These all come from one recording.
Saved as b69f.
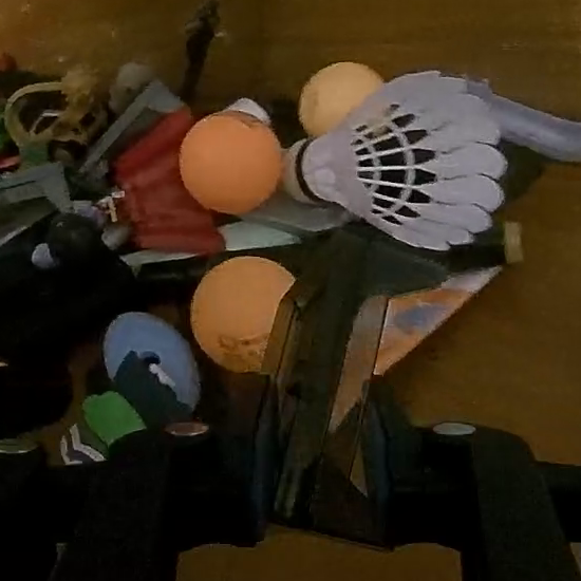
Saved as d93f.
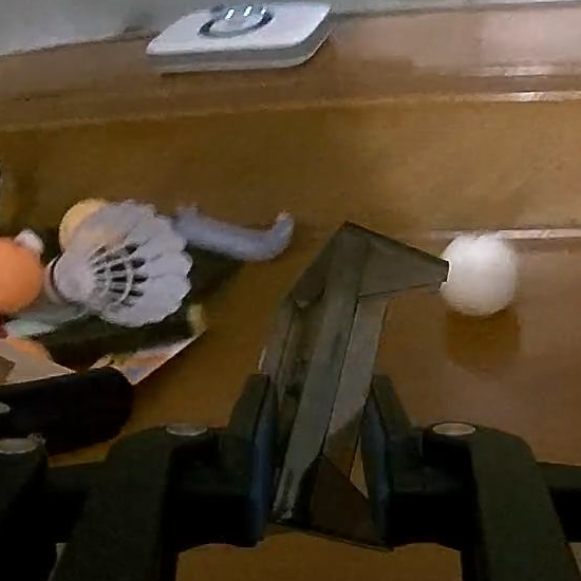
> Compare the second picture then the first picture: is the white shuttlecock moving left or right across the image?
right
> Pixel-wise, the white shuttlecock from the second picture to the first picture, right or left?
right
